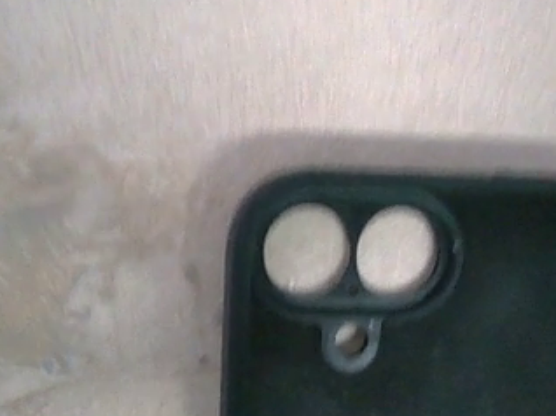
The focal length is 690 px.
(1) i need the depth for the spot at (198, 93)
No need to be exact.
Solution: 5 inches
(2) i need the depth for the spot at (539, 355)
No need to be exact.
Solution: 5 inches
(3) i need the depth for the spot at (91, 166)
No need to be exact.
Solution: 5 inches
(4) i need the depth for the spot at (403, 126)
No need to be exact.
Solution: 5 inches
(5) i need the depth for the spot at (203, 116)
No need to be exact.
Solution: 5 inches
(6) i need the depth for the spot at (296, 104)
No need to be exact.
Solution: 5 inches
